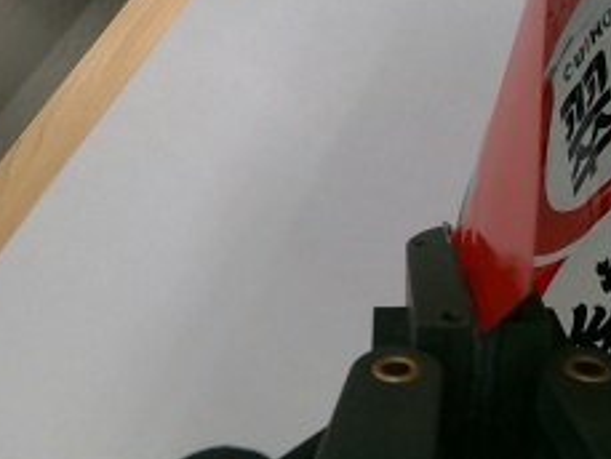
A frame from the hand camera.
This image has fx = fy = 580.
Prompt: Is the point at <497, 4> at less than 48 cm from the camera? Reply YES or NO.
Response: YES

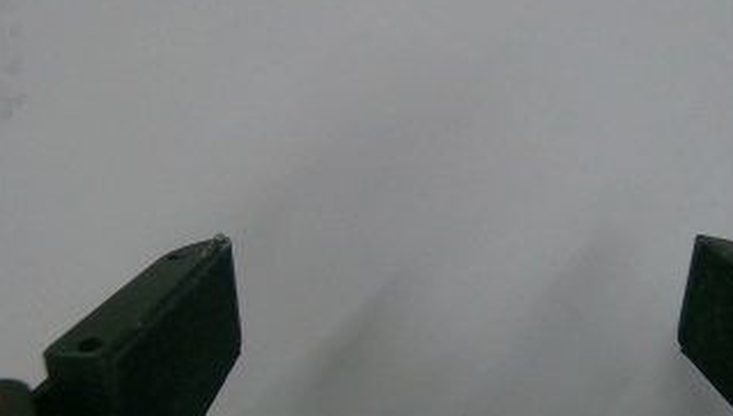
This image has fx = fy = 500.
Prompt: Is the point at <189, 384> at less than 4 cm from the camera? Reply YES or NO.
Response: NO

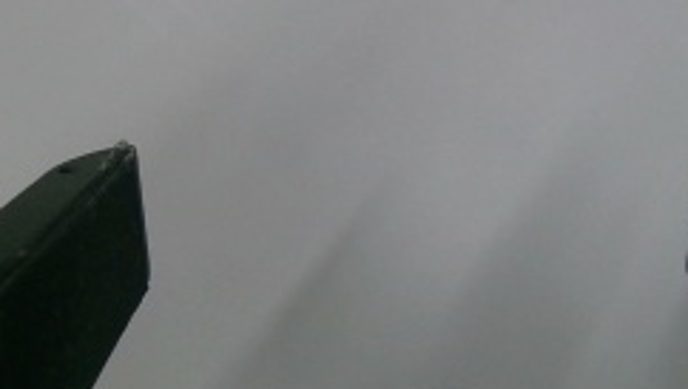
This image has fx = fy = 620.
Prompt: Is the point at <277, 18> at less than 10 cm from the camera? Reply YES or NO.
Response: NO

